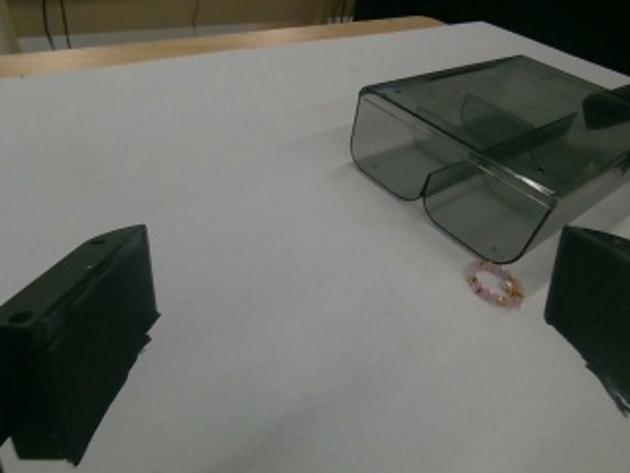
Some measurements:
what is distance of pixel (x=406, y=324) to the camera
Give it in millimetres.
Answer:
185 mm
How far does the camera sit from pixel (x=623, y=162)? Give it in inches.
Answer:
9.8 in
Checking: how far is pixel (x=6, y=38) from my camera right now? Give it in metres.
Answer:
1.240 m
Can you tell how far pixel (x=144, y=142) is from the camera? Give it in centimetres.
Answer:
26.3 cm
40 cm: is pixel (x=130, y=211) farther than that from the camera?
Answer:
no
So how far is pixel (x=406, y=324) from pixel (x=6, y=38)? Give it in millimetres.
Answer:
1555 mm
